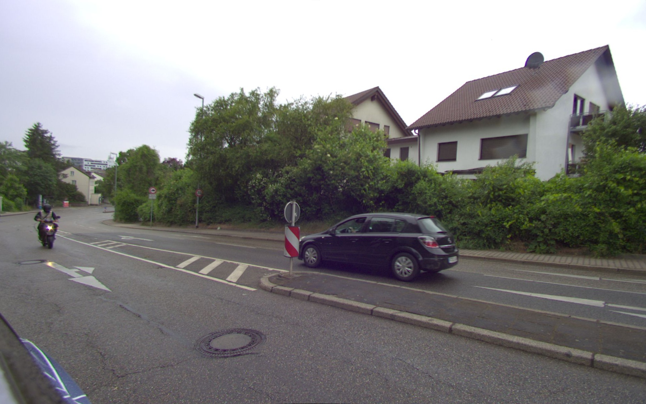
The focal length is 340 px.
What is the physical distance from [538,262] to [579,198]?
296 cm

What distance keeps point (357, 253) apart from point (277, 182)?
46.4ft

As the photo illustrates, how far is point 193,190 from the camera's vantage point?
2706 cm

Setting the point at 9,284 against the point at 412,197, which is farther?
the point at 412,197

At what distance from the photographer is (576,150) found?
21809mm

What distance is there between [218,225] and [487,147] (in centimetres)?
1960

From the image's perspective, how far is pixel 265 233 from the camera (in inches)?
831

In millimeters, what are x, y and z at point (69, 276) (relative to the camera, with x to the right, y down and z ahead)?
(-5459, 1626, 7388)

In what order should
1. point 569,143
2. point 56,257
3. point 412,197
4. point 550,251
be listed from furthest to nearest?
point 569,143, point 412,197, point 550,251, point 56,257

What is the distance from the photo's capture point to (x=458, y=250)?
635cm

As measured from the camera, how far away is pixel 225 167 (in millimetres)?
22311

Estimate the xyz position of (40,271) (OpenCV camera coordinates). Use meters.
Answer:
(-6.70, 1.66, 8.10)

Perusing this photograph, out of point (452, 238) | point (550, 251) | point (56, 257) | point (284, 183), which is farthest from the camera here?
point (284, 183)

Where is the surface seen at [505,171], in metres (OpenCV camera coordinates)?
(7.24, -1.11, 12.96)

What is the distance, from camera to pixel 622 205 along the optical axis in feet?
33.8

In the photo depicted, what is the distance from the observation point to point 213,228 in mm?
25294

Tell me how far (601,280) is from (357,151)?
34.2 ft

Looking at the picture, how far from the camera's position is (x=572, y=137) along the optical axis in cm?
2146

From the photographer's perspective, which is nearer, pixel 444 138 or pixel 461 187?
pixel 461 187

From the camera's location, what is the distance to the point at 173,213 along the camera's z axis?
29.4 meters

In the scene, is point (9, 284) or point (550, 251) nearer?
point (9, 284)

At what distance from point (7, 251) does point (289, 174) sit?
501 inches

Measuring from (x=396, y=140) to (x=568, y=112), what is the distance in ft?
40.7
